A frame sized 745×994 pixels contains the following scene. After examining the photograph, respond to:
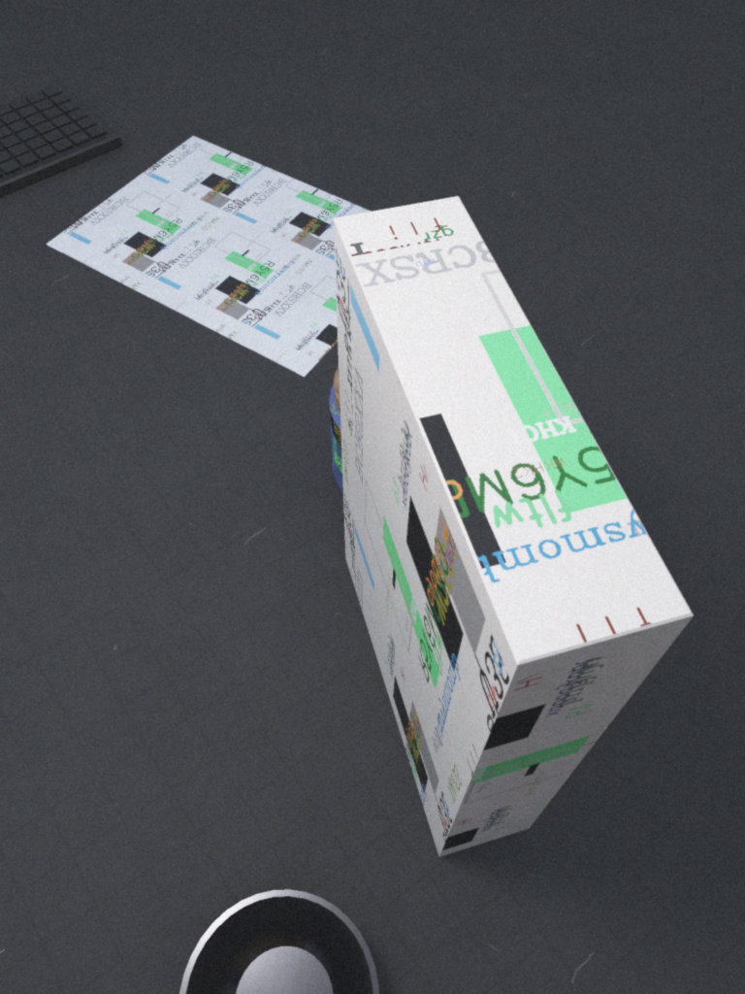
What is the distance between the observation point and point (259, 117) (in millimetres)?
875

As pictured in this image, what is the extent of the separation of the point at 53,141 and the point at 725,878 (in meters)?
0.86

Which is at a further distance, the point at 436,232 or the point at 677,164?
the point at 677,164

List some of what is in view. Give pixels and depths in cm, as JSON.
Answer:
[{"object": "box", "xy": [481, 527], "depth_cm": 25.2}]

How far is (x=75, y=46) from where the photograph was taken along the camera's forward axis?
3.130 ft

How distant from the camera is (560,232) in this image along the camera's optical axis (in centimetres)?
77.3

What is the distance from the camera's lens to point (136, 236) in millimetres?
764

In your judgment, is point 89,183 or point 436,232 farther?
point 89,183

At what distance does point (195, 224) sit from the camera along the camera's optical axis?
2.539 feet

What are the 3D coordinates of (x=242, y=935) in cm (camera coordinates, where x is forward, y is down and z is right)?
(42.8, 23.1, -6.9)

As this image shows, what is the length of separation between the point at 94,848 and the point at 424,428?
34.4 cm

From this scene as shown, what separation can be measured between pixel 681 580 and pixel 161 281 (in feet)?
1.66

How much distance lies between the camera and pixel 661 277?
739 millimetres

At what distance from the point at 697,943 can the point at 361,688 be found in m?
0.23

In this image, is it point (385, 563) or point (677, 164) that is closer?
point (385, 563)

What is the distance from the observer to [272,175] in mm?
818

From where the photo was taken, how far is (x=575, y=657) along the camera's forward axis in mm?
237

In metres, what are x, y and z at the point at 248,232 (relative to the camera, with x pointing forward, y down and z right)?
(0.768, -0.251, -0.117)
